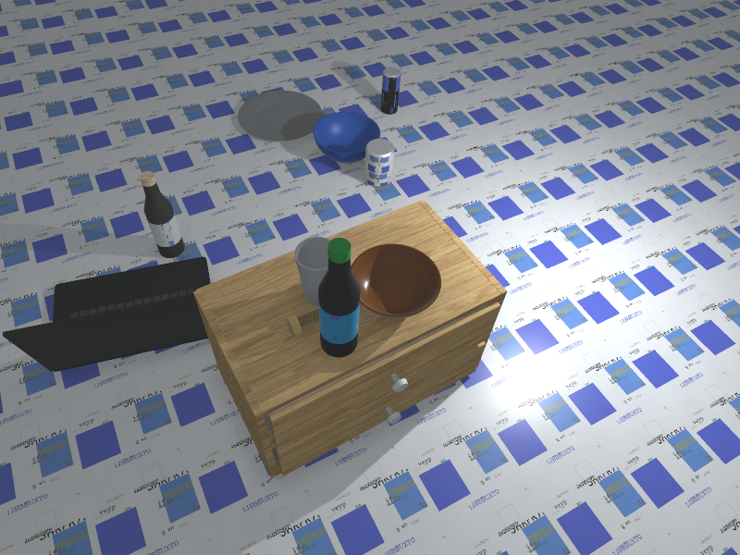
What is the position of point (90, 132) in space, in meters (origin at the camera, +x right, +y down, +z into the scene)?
(-0.801, -0.415, 1.617)

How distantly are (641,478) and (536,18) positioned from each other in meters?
1.76

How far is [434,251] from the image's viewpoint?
104.1cm

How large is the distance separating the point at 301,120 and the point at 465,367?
3.110ft

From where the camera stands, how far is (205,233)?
1.40 m

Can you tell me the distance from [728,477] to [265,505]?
87.0 centimetres

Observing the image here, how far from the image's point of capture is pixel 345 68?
1883 mm

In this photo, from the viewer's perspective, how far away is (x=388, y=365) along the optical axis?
36.19 inches

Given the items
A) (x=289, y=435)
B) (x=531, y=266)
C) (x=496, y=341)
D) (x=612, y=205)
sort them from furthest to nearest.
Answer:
(x=612, y=205) > (x=531, y=266) > (x=496, y=341) > (x=289, y=435)

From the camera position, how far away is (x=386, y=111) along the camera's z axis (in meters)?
1.72

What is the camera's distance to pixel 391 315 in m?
0.89

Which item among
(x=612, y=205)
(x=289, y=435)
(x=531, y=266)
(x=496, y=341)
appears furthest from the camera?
(x=612, y=205)

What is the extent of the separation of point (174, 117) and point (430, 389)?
1138 mm

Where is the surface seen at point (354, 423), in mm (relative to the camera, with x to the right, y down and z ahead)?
(-28, 263, 1021)

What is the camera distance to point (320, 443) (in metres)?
1.00

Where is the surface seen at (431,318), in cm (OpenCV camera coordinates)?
(10.3, 6.9, 94.7)

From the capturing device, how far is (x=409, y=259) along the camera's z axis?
99.0 centimetres

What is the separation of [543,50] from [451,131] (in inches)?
24.25

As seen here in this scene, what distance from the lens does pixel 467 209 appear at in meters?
1.49

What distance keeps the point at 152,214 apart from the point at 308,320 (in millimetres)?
538

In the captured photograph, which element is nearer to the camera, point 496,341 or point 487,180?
point 496,341

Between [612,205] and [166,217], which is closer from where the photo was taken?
[166,217]
